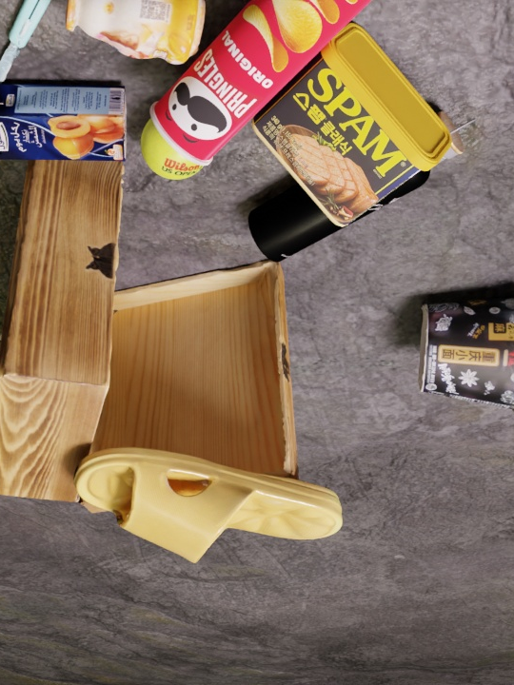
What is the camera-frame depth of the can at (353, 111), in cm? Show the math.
Edges: (321, 50), (431, 169)
Physical size across the line of sight ≈ 14.0 cm
Size in the image = sqrt((431 - 321)^2 + (169 - 50)^2) = 162 px
Focal length ≈ 870 px
Depth = focal length * physical size / size in the image = 870 * 14.0 / 162 = 75.2 cm
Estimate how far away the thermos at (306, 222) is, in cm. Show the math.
Edges: (253, 239), (473, 124)
Physical size across the line of sight ≈ 24.0 cm
Size in the image = sqrt((473 - 253)^2 + (239 - 124)^2) = 248 px
Depth = focal length * physical size / size in the image = 870 * 24.0 / 248 = 84.2 cm
